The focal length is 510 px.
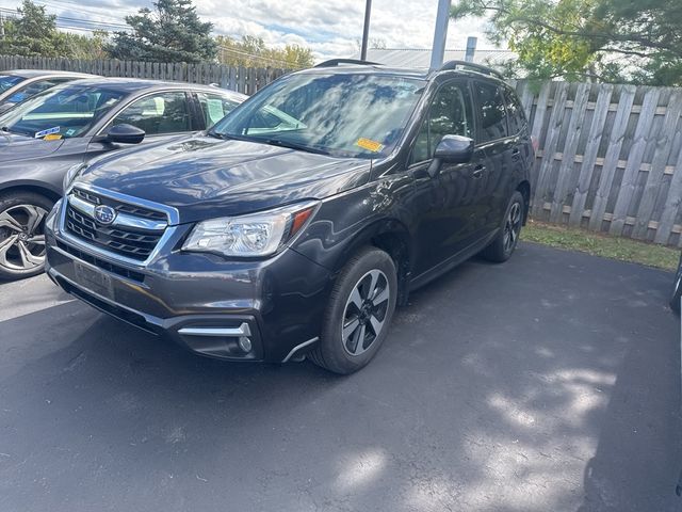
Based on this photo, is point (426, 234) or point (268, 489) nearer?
point (268, 489)

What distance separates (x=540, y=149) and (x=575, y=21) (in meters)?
1.75

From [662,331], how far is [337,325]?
3062mm

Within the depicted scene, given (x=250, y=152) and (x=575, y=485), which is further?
(x=250, y=152)

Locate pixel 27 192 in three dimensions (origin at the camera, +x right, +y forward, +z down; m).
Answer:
(-2.58, 4.20, -0.52)

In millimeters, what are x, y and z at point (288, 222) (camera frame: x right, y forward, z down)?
(-265, 2564, -169)

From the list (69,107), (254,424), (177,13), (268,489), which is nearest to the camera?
(268,489)

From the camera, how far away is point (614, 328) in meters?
4.25

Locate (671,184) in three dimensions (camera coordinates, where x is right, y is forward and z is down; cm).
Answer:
(422, 649, -92)

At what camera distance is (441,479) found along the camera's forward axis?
8.02ft

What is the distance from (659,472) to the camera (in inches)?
102

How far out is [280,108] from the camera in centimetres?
396

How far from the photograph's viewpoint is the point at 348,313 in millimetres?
3068

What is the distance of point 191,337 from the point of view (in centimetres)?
253

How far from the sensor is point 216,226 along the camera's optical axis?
8.24ft

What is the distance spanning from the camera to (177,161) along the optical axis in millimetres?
3062

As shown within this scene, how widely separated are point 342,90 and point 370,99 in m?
0.27

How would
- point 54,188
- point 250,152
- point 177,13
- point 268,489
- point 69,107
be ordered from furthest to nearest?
point 177,13 > point 69,107 > point 54,188 > point 250,152 > point 268,489

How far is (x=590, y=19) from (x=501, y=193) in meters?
3.76

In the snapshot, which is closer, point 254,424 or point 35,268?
point 254,424

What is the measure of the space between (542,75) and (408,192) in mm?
5115

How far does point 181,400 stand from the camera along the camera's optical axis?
290cm

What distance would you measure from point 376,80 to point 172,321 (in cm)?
234
